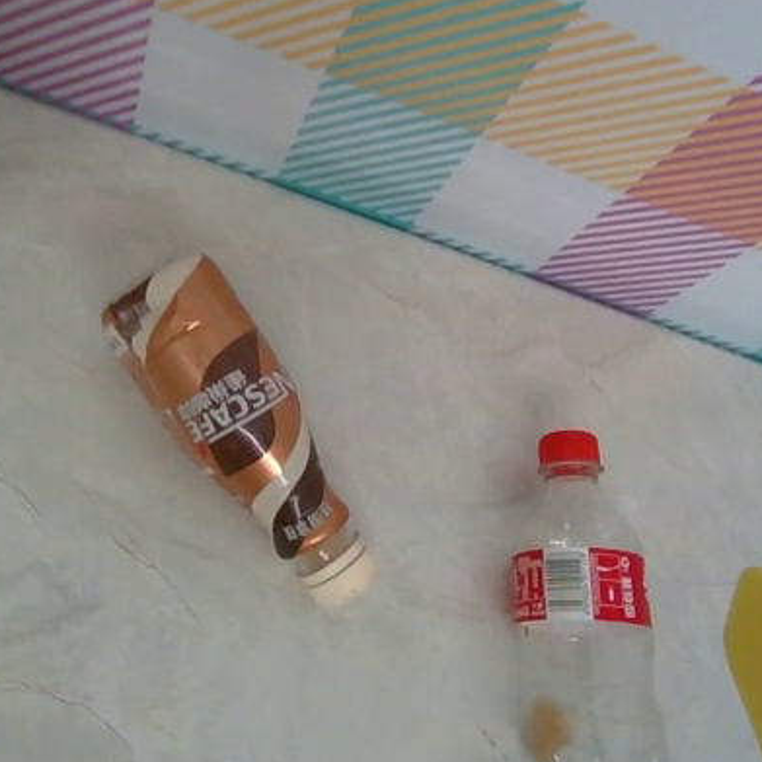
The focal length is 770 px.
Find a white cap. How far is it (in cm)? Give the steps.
Location: (342, 581)
Edges: (314, 599), (370, 558)
Size in pixels = √((370 - 314)² + (599 - 558)²) = 69 px
Real size ≈ 3.0 cm
Distance from the camera = focal length × real size / size in pixels = 770 × 3.0 / 69 = 33.5 cm
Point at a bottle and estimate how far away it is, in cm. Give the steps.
Location: (593, 731)
Edges: (514, 614), (650, 604)
Size in pixels = √((650 - 514)² + (614 - 604)²) = 136 px
Real size ≈ 6.0 cm
Distance from the camera = focal length × real size / size in pixels = 770 × 6.0 / 136 = 34.0 cm
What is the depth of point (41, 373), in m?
0.35
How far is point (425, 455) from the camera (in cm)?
40.1
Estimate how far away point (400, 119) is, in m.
0.40
